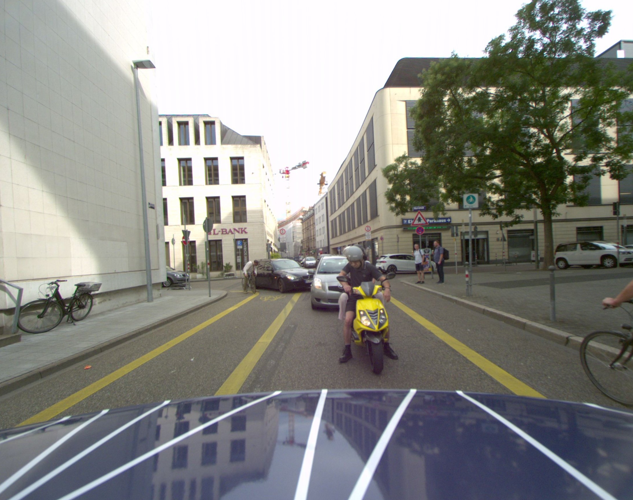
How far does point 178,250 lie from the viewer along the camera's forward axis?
24801 mm

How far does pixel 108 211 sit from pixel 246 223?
55.4ft

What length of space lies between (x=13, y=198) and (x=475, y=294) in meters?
12.1

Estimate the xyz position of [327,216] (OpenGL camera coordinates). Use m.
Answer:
(2.95, 8.50, -66.46)

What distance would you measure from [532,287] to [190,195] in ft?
84.6

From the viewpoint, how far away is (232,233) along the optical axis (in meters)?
25.0

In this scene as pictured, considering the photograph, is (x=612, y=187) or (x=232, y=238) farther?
(x=612, y=187)

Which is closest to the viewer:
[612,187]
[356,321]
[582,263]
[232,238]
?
[356,321]

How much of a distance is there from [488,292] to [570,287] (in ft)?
8.14

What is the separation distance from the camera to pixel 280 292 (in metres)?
11.3

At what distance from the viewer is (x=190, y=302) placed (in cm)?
1030

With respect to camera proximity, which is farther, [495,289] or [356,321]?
[495,289]

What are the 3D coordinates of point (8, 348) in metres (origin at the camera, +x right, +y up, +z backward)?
(-5.63, -1.80, -4.96)

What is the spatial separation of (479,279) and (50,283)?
15038 mm

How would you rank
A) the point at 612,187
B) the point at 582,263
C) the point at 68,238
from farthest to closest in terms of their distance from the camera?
the point at 612,187 > the point at 582,263 > the point at 68,238

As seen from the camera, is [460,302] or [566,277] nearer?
[460,302]

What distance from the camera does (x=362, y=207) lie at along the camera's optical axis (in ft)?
119

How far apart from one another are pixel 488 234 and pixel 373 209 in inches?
471

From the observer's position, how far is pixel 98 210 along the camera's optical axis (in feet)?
26.0

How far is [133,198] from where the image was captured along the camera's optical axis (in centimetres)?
955

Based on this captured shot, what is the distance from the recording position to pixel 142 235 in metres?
9.68

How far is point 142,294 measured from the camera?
9.85 m

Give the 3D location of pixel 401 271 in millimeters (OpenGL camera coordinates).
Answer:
(5993, -1475, -18071)
